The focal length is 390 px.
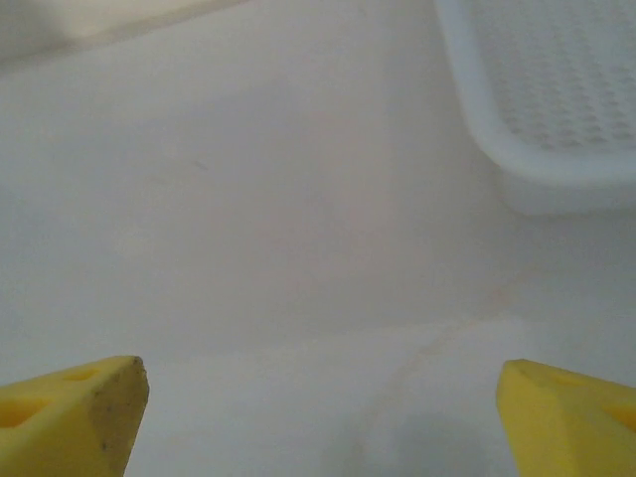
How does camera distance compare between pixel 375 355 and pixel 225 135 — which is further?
pixel 225 135

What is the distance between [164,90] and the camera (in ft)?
1.288

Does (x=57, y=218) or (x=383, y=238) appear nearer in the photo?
(x=383, y=238)

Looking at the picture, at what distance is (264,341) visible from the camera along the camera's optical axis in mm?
253

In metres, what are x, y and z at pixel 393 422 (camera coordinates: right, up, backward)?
(0.043, -0.102, -0.215)

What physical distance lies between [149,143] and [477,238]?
0.296 metres

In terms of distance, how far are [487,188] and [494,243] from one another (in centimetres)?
4.2

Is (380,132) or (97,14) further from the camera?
(97,14)

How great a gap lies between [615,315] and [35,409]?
25.9 cm

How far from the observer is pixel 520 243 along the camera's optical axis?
0.242 m

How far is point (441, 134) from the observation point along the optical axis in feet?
0.957

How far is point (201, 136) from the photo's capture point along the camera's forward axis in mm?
351

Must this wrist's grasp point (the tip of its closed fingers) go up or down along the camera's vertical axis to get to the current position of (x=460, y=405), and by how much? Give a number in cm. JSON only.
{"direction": "down", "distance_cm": 5.8}

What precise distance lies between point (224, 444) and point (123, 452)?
162 millimetres

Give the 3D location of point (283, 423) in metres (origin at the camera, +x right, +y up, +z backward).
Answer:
(-0.019, -0.109, -0.228)

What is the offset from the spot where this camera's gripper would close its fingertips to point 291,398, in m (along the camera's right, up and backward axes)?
(-0.016, -0.063, -0.139)

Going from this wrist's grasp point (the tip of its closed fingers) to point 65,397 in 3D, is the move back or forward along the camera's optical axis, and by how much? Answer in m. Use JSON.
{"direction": "back", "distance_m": 0.023}

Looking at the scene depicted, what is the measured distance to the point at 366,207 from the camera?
0.280 metres

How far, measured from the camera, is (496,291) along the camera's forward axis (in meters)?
0.233

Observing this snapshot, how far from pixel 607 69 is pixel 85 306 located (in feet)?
1.390

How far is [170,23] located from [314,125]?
257 mm

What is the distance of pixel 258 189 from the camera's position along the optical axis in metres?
0.309

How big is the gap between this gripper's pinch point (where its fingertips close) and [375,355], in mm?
148

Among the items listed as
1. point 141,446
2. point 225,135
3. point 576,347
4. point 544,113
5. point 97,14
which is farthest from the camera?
point 97,14

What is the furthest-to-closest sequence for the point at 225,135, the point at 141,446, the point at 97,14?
the point at 97,14
the point at 225,135
the point at 141,446

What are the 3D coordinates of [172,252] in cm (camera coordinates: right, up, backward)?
(-11.1, -1.1, -30.1)

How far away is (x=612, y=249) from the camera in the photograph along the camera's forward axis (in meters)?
0.228
